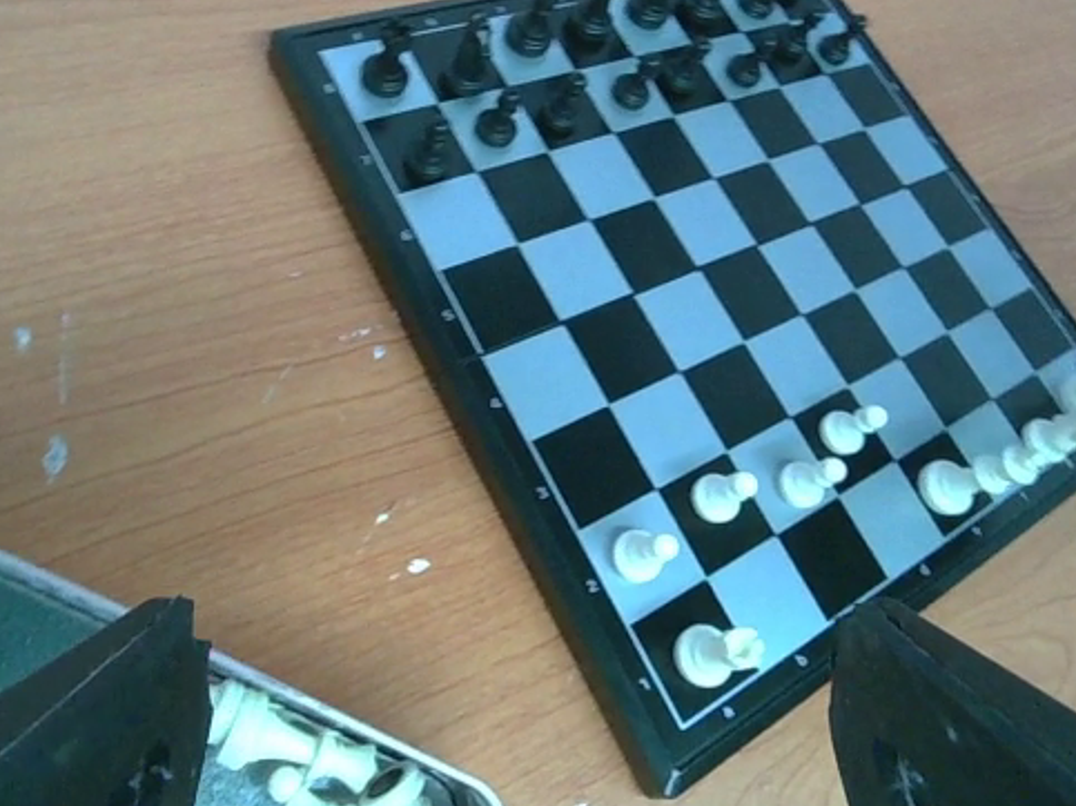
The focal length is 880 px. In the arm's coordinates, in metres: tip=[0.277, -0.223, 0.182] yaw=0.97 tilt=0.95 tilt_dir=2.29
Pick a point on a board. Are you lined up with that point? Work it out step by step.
Board: at (642, 297)
Where the gripper would land, going straight down: (347, 725)
Offset right in the picture ≈ 0.098 m
Offset up in the picture ≈ 0.146 m
Picture right, in the arm's axes = (cos(yaw), sin(yaw)) = (cos(0.97), sin(0.97)) = (0.565, 0.825)
Picture up, in the arm's axes = (-sin(yaw), cos(yaw)) = (-0.825, 0.565)
Move = offset right × picture right + offset up × picture up = 0.098 × (0.565, 0.825) + 0.146 × (-0.825, 0.565) = (-0.065, 0.163) m
Goal = tip + move = (0.277, -0.223) + (-0.065, 0.163) = (0.212, -0.060) m
Distance to move = √((-0.065)² + 0.163²) = 0.175 m
Lined up (within 0.02 m)? 0.175 ≥ 0.02, so no
